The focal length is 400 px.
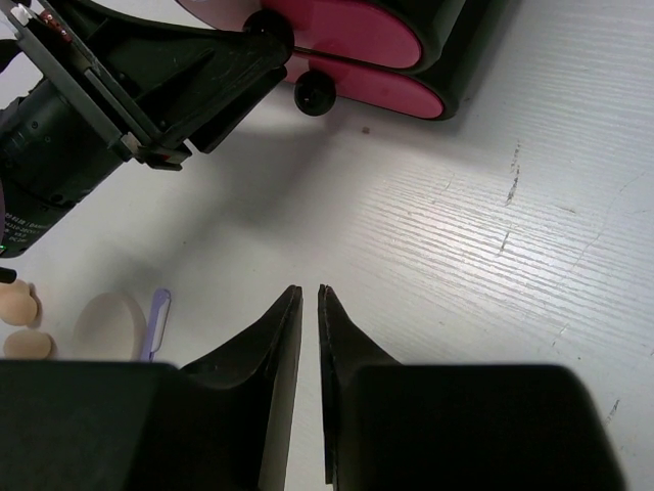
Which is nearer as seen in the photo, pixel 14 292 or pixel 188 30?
pixel 188 30

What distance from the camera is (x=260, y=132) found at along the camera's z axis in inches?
13.40

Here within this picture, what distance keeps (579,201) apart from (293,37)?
188mm

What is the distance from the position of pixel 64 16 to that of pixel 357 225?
0.199 metres

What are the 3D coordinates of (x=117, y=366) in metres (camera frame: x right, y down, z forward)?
(-0.018, 0.010, 0.034)

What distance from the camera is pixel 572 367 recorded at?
0.710 ft

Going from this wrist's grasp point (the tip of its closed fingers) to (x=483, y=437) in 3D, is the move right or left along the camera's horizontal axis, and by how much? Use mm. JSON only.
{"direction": "right", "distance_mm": 18}

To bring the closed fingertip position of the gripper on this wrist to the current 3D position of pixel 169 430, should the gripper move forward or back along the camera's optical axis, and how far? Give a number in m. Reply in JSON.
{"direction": "back", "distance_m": 0.111}

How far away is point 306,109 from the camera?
278mm

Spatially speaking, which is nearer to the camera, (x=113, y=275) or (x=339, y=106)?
(x=339, y=106)

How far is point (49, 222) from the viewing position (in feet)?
0.783

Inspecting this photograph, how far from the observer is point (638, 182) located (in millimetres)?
217

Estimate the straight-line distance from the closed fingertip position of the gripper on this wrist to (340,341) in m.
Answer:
0.055

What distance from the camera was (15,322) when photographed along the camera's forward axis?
421mm

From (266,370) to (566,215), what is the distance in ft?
0.715

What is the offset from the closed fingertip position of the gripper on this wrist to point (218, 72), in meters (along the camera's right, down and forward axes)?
(-0.050, -0.110, 0.057)

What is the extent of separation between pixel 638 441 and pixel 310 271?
211 mm

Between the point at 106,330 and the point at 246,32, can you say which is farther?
the point at 106,330

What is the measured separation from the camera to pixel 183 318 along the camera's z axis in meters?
0.344

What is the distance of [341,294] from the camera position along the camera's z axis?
0.929ft

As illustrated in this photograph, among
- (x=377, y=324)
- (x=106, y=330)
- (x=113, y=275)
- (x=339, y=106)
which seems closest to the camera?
(x=377, y=324)

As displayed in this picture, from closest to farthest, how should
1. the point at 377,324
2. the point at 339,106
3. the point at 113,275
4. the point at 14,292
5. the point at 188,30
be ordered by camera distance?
the point at 188,30, the point at 377,324, the point at 339,106, the point at 113,275, the point at 14,292

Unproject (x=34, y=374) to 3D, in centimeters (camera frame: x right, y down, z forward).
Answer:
(-2.5, 1.0, 3.3)

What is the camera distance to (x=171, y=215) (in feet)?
1.217

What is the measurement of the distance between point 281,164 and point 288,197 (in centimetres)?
3.0

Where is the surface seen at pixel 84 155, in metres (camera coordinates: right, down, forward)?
(-0.134, -0.053, 0.218)

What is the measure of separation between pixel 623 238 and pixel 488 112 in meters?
0.110
